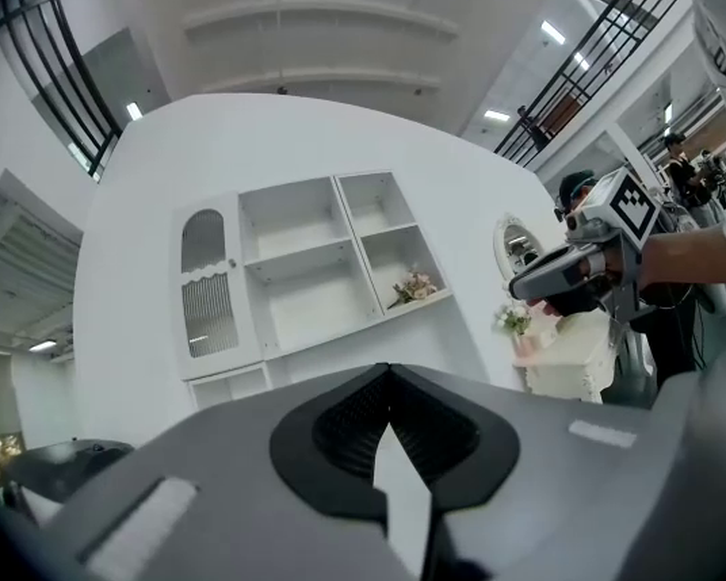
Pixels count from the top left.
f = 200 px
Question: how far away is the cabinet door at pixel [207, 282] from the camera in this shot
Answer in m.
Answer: about 0.616 m

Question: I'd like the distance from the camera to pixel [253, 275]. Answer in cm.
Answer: about 73.6 cm

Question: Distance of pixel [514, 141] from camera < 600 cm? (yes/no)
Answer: yes

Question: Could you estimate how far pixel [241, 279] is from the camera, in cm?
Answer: about 63.0 cm

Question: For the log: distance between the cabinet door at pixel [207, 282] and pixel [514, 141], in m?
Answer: about 5.176 m

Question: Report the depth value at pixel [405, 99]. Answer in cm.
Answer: about 333.1 cm

